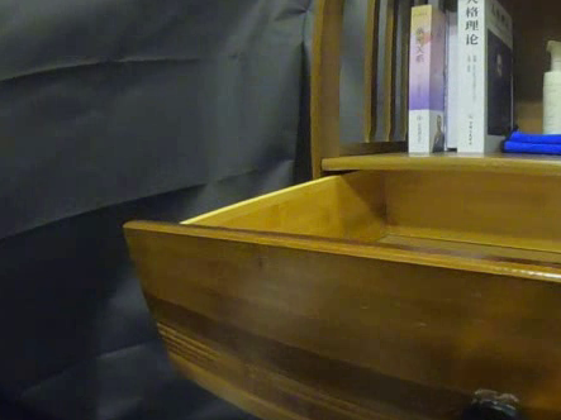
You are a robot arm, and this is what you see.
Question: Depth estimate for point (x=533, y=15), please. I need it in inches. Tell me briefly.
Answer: Looking through the camera, point (x=533, y=15) is about 16 inches away.

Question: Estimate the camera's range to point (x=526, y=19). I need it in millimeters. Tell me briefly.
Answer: Relative to the camera, point (x=526, y=19) sits at a depth of 405 millimeters.

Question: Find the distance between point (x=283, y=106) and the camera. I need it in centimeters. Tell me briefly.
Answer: The z-distance from the camera to point (x=283, y=106) is 93 centimeters.

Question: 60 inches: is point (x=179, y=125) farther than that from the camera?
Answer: no

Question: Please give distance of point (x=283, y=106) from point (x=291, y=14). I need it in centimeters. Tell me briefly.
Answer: The estimated distance from point (x=291, y=14) to point (x=283, y=106) is 29 centimeters.

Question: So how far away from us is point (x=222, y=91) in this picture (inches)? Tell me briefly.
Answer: The camera sees point (x=222, y=91) at a depth of 35 inches.

